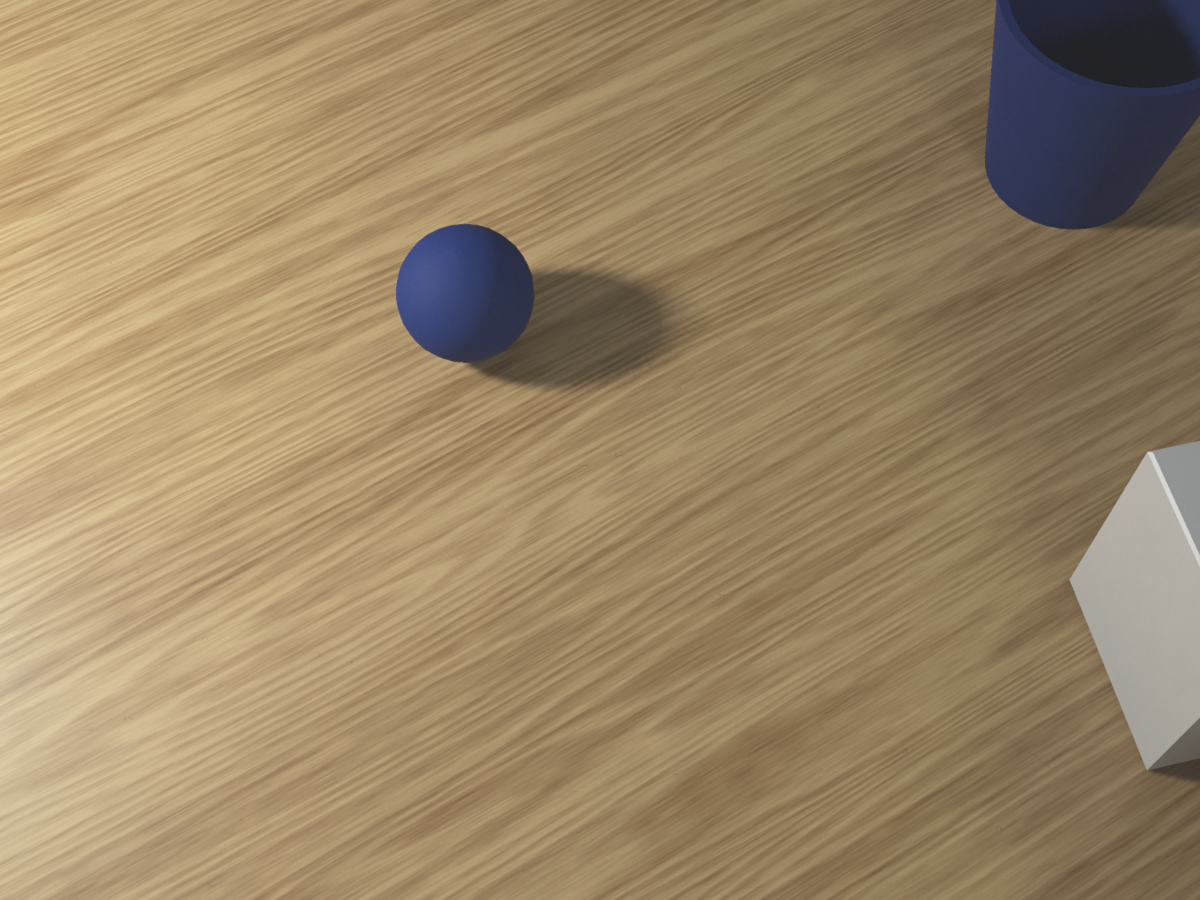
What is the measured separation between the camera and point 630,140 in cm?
52.0

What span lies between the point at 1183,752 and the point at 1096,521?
76 millimetres

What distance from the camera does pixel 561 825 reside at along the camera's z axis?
40.6cm

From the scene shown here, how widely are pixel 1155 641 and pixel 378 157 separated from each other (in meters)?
0.298

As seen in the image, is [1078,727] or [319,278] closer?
[1078,727]

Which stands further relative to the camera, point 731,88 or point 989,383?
point 731,88

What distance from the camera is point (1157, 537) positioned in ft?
1.222

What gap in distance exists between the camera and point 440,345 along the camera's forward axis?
454 mm

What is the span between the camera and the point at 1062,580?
0.437m

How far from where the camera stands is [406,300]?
17.81 inches

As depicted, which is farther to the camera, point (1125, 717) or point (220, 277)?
point (220, 277)

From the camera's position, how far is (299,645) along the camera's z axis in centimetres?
43.3

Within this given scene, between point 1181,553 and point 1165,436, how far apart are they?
0.351 feet

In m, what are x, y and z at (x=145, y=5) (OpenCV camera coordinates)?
(-0.169, -0.165, 0.558)

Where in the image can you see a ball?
[465, 293]

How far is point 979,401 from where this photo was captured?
46.6 cm

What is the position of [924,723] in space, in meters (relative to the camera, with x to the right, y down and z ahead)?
(0.090, 0.076, 0.417)

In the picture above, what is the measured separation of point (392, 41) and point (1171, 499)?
32.4cm
